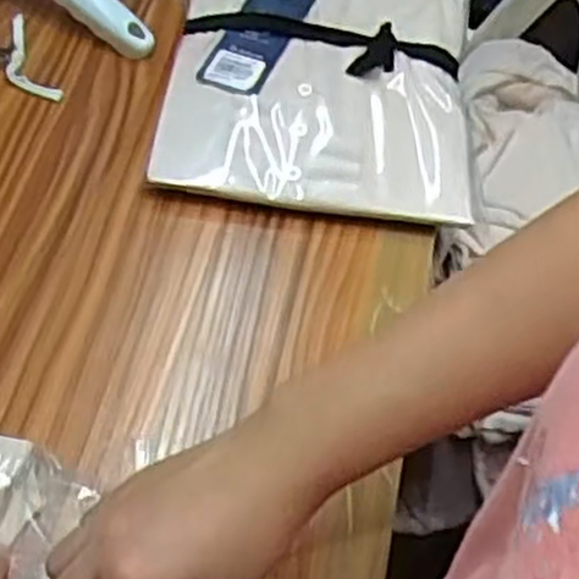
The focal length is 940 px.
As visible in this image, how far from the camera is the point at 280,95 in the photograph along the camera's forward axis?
62.1 centimetres

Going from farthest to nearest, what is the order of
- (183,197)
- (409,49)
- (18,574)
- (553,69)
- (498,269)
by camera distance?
(553,69)
(409,49)
(183,197)
(18,574)
(498,269)

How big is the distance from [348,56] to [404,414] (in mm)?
339

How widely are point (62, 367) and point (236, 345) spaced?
99 mm

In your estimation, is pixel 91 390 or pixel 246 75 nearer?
pixel 91 390

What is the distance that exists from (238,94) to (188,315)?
0.162 meters

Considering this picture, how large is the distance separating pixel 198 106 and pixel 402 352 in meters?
0.287

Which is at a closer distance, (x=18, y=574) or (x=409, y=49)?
(x=18, y=574)

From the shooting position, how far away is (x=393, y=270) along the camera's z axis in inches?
23.24

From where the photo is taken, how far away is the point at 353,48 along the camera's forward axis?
0.652 meters

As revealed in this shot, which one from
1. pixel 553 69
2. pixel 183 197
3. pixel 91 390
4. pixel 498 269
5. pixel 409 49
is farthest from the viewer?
pixel 553 69

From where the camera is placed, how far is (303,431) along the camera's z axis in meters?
0.393

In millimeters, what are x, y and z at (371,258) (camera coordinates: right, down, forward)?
(52, -20, 595)

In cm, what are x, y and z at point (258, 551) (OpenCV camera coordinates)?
(-1.3, 10.6, 38.7)

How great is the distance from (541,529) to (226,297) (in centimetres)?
35.5

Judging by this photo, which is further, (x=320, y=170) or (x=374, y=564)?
(x=320, y=170)

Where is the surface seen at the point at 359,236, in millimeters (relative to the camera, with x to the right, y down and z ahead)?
(45, -34, 602)

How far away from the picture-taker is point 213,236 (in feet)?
1.940

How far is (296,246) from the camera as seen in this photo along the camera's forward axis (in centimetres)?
59.4

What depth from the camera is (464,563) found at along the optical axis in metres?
0.342

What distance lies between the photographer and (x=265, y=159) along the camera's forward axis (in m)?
0.593

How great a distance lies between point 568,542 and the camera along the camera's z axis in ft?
0.712

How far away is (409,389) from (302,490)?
0.061m
